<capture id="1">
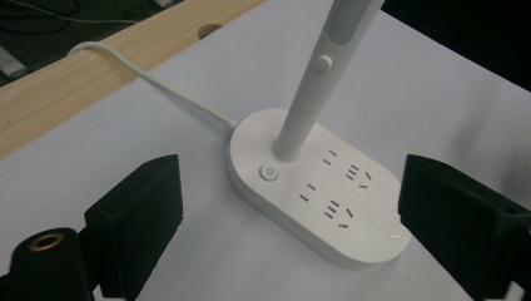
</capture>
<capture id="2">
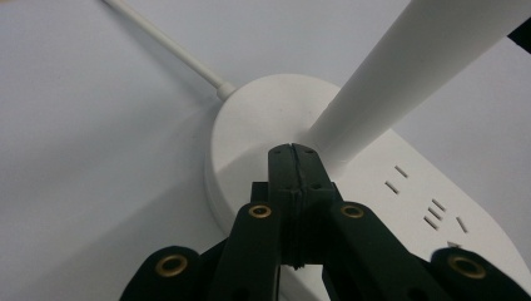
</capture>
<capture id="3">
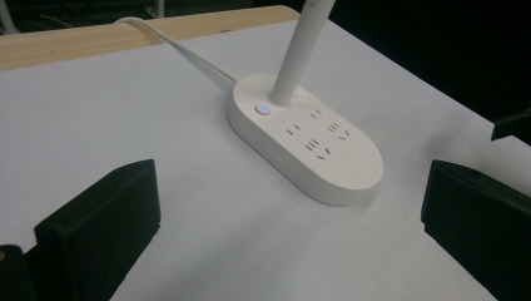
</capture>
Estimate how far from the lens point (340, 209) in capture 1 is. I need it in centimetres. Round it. around 23 centimetres
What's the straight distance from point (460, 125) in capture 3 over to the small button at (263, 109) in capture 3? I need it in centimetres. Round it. around 37 centimetres
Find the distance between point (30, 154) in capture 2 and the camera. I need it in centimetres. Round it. around 12 centimetres
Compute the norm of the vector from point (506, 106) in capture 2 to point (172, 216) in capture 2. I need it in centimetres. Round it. around 31 centimetres
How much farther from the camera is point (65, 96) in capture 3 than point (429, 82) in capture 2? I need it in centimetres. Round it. 18 centimetres
